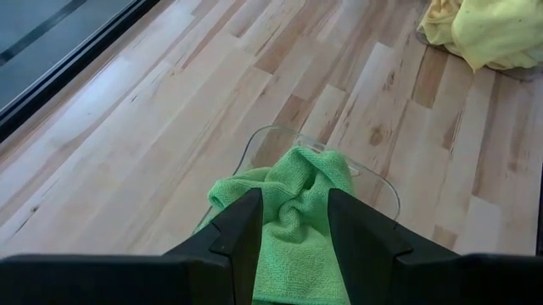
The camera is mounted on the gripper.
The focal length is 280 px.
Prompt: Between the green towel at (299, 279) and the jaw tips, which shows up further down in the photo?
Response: the green towel at (299, 279)

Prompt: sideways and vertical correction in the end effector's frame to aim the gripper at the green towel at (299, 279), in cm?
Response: 1.1 centimetres to the right, 12.3 centimetres down

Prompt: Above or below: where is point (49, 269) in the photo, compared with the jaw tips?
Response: below

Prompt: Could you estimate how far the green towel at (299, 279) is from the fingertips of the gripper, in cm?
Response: 15.0 centimetres

